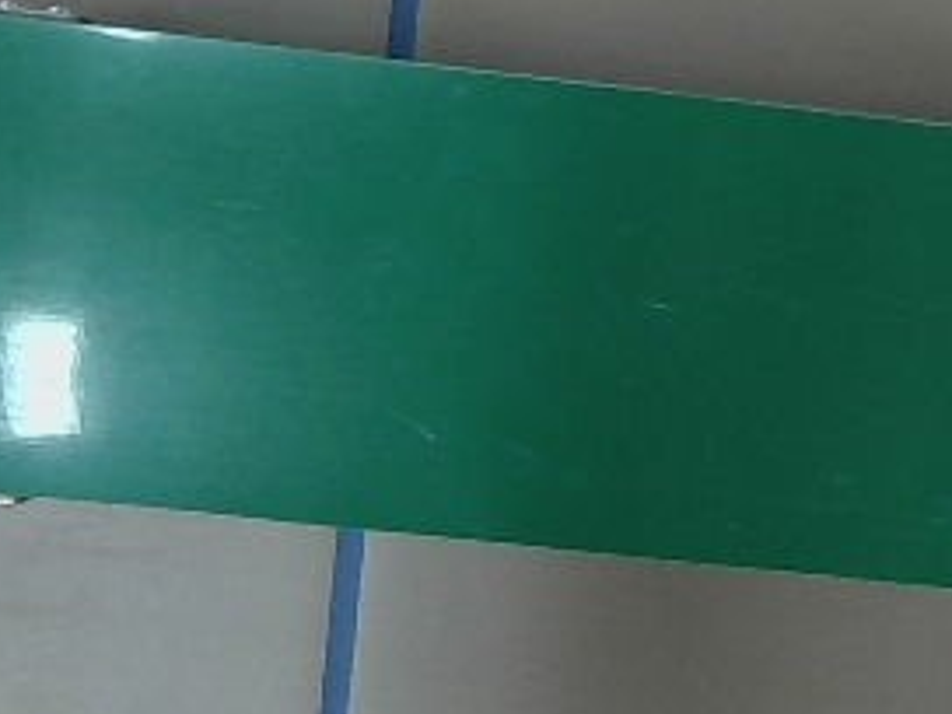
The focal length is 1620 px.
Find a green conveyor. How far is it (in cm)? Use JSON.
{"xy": [663, 355], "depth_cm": 51.7}
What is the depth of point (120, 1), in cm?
58.2
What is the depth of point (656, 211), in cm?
51.8
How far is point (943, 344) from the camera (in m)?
0.521
